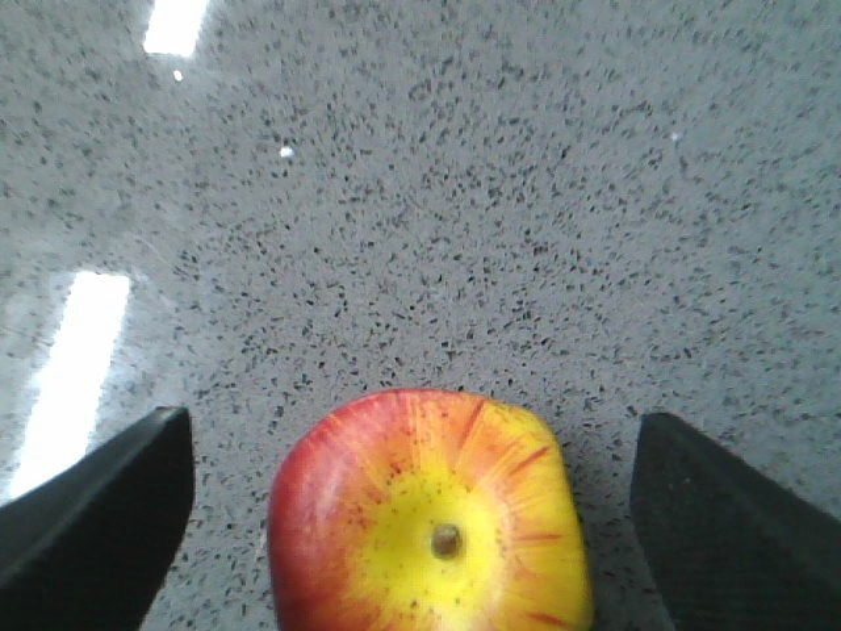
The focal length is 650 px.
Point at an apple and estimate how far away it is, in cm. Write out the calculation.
Pixel: (422, 512)
Edge pixels: (270, 510), (574, 510)
Size in the image = 574 - 270 = 304 px
Real size ~ 5.9 cm
Depth = focal length * real size / size in the image = 650 * 5.9 / 304 = 12.6 cm
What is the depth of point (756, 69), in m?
0.24
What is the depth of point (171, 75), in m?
0.23
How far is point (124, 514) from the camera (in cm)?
9.2
